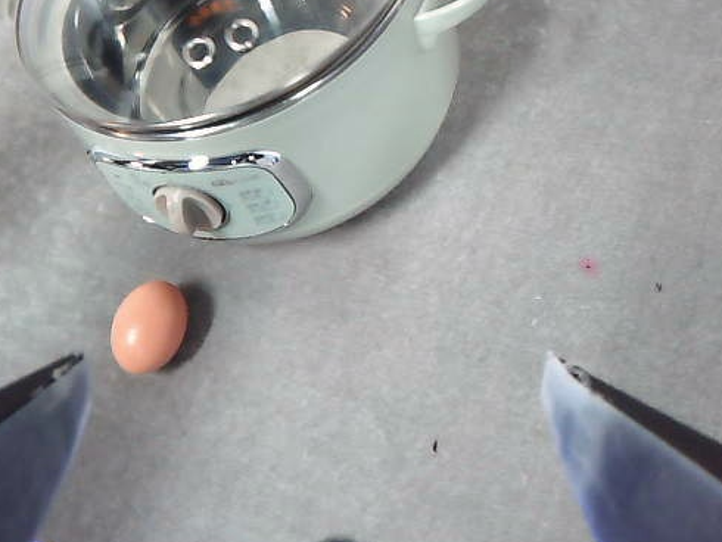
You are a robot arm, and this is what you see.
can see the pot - Yes
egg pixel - (151, 326)
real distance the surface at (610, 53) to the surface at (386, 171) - 0.176 m
